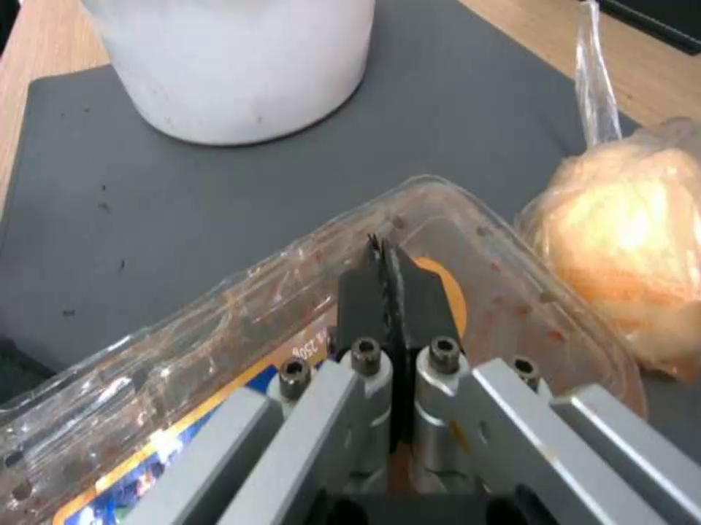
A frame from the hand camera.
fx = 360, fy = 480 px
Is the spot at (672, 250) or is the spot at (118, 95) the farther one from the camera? spot at (118, 95)
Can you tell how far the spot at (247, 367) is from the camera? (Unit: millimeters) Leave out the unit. 153
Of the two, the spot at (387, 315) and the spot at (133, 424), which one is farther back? spot at (133, 424)
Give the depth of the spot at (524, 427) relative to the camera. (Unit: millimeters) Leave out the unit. 68
